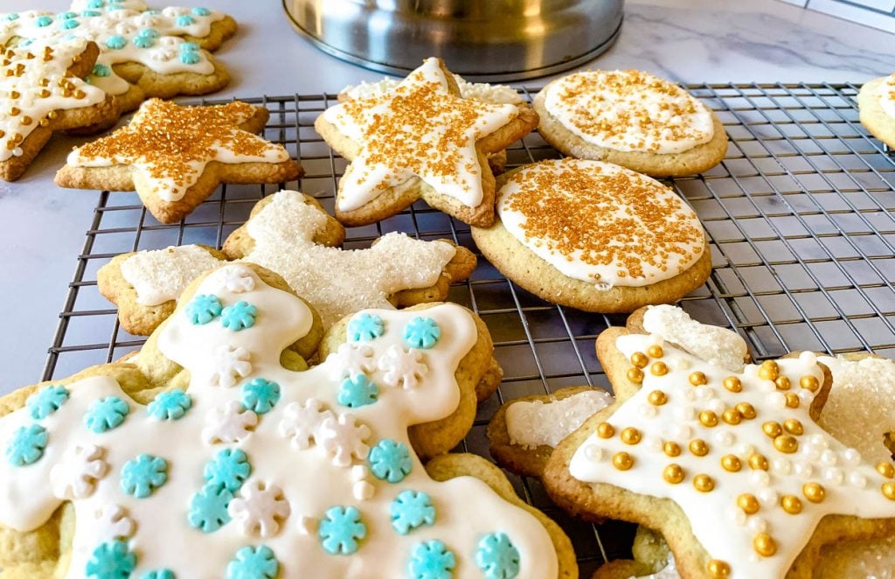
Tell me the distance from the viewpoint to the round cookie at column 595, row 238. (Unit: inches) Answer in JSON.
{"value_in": 10.6}
